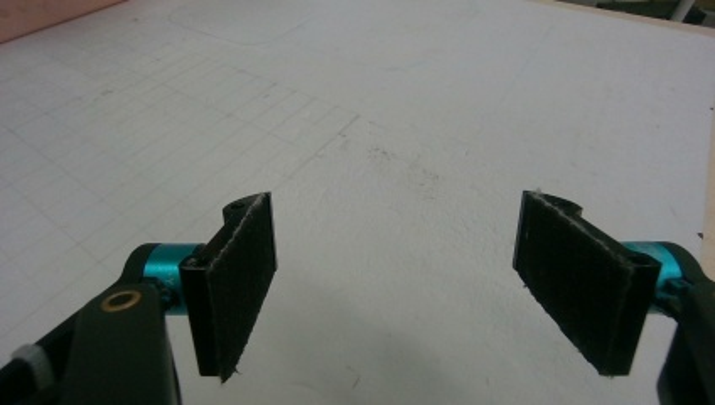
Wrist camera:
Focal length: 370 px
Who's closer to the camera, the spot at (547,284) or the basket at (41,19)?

The spot at (547,284).

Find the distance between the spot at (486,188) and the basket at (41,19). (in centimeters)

44.8 cm.

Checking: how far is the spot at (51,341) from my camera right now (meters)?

0.060 m.

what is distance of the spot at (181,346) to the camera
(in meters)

0.148 m.

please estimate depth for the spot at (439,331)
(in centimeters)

15.0 cm.

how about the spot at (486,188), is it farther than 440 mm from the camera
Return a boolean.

False

